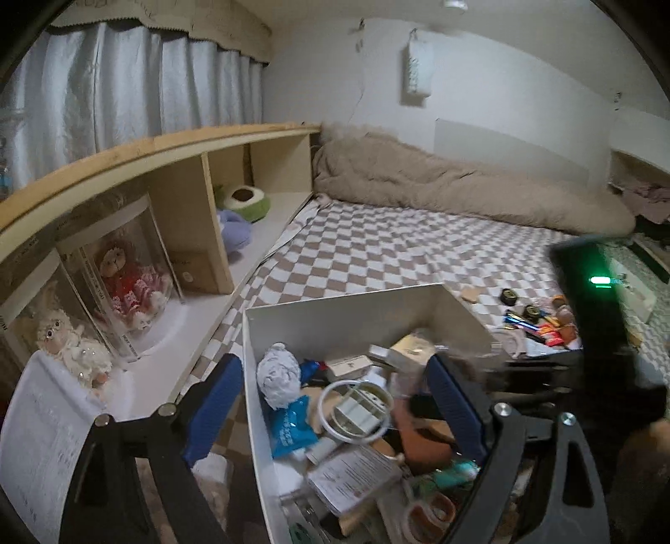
The distance from the camera to point <538, 220> is 0.87 m.
The distance from the camera to point <481, 117> is 0.95 m.
The distance from the camera to point <291, 471> is 0.22 m.
The distance from the camera to point <315, 416> is 0.24 m.
The distance from the camera to point <362, 298> is 0.31 m.
